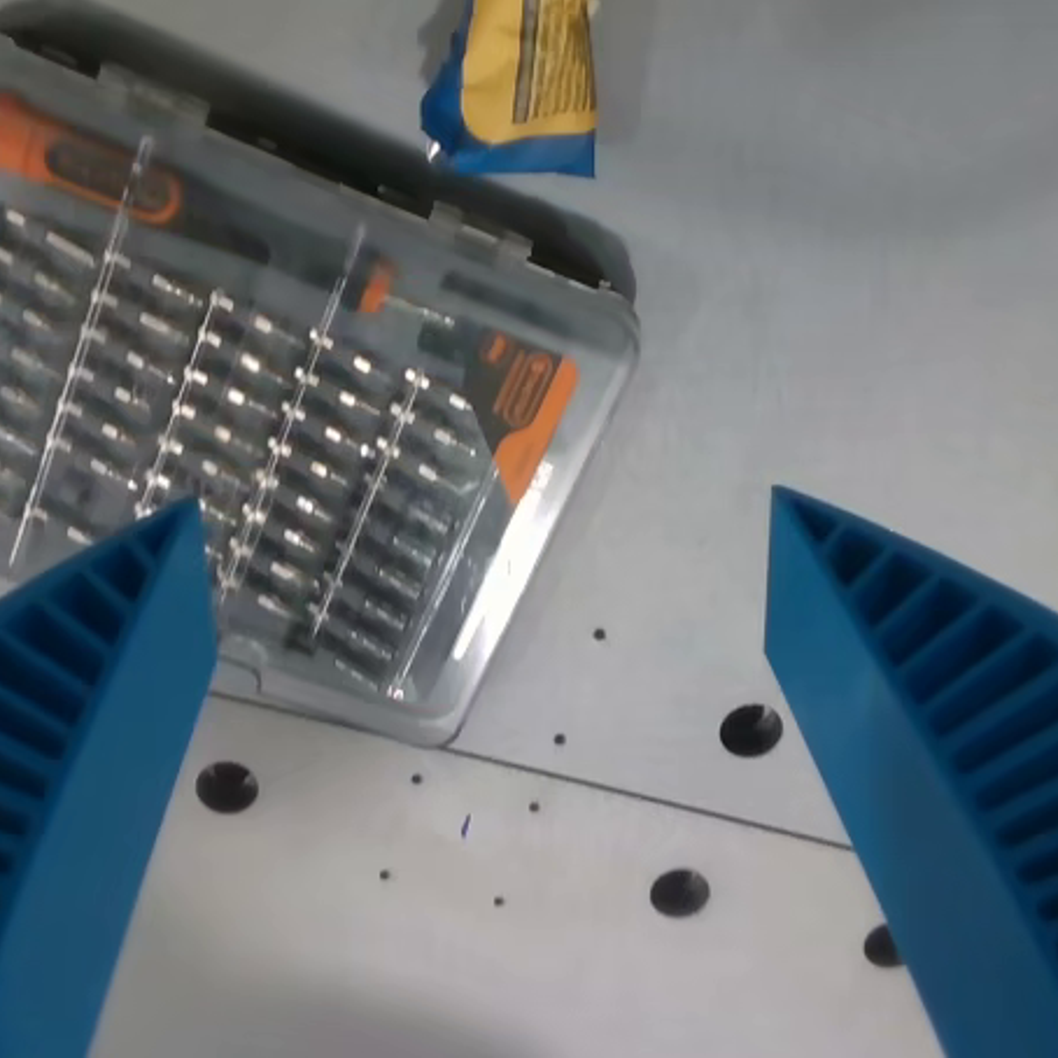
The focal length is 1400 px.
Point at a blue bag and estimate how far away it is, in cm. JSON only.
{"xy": [523, 61], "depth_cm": 29.9}
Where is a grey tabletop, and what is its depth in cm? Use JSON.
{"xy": [912, 290], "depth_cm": 35.3}
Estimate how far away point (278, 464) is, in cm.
34.9
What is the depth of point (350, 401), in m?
0.343
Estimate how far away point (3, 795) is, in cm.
10.5
